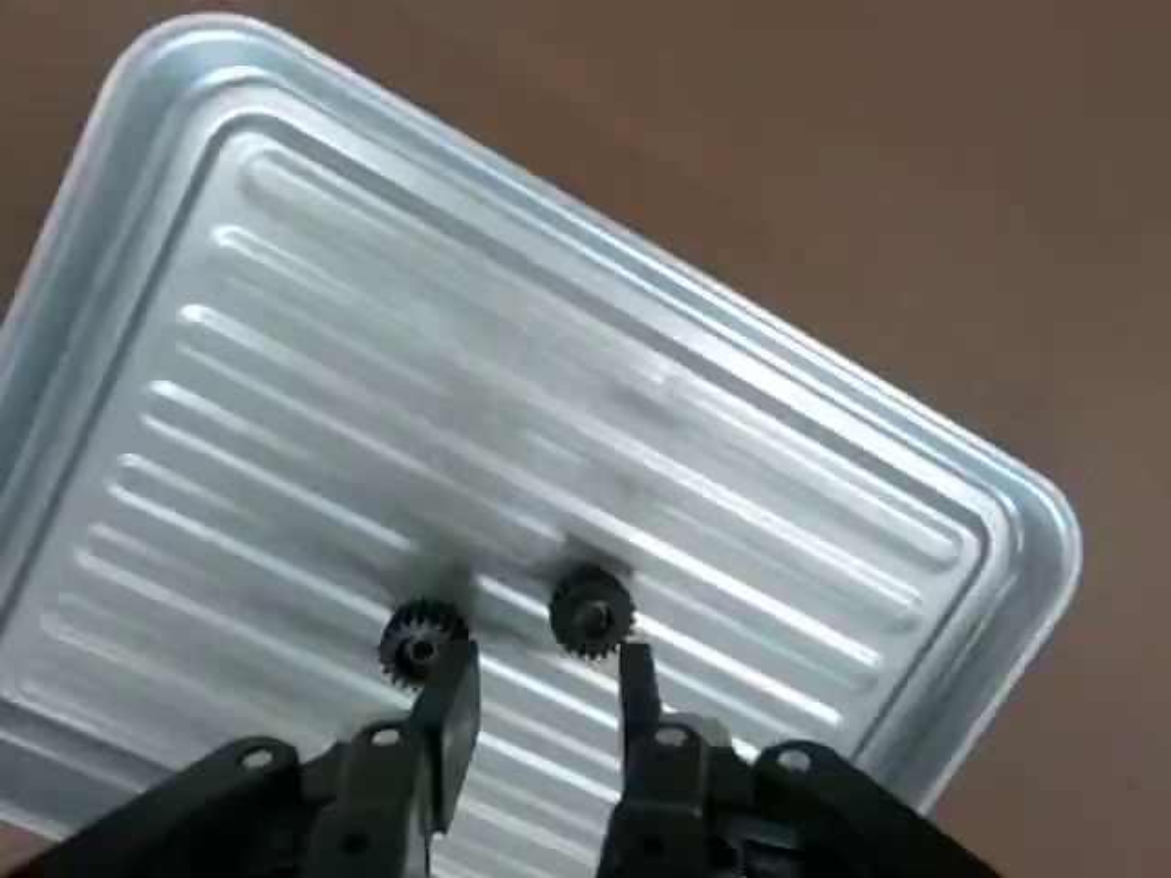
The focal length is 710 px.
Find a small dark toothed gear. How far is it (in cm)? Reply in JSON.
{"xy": [425, 622], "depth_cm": 17.3}
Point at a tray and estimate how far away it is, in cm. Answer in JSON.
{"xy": [322, 355], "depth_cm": 16.9}
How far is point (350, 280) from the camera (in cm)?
16.6
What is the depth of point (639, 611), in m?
0.188
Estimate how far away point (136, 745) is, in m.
0.185
